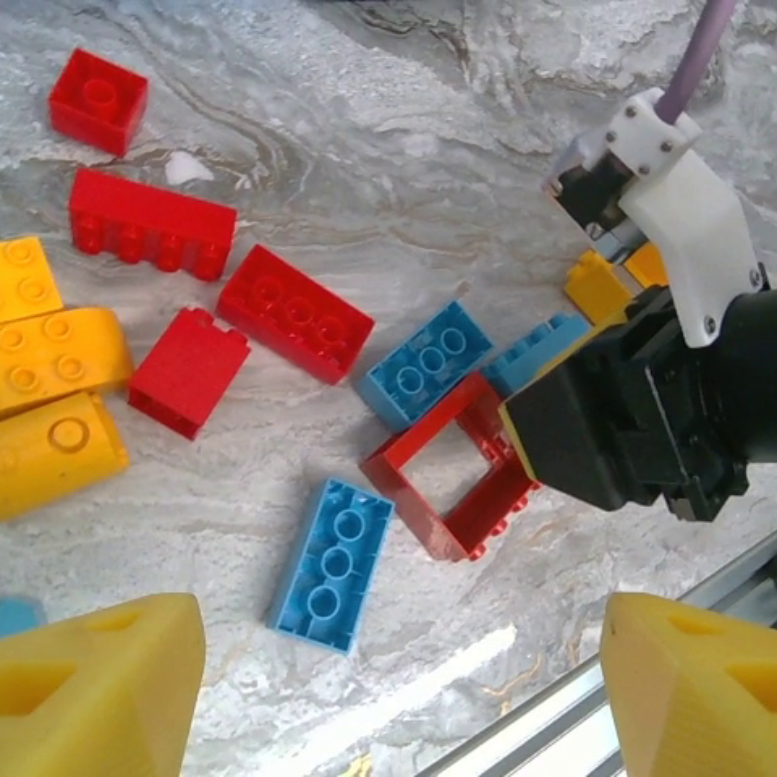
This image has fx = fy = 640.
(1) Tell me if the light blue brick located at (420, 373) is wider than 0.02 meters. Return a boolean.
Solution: True
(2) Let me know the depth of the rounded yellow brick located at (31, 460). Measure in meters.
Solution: 0.217 meters.
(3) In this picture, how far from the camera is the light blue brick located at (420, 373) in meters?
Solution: 0.294 meters.
